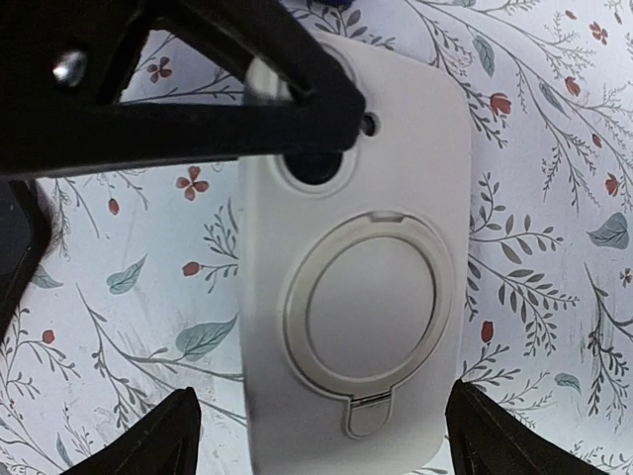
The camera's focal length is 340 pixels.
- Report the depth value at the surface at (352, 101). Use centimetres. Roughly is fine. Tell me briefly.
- The z-distance from the camera to the surface at (352, 101) is 8cm.
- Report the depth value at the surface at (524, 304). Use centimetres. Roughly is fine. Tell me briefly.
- The z-distance from the camera to the surface at (524, 304) is 13cm.
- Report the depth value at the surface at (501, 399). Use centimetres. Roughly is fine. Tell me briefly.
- The z-distance from the camera to the surface at (501, 399) is 13cm.
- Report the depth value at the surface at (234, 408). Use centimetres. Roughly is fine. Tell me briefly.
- The z-distance from the camera to the surface at (234, 408) is 13cm.
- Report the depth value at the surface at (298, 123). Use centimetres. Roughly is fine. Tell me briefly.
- The z-distance from the camera to the surface at (298, 123) is 7cm.
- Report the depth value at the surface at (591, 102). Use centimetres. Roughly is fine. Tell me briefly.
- The z-distance from the camera to the surface at (591, 102) is 13cm.
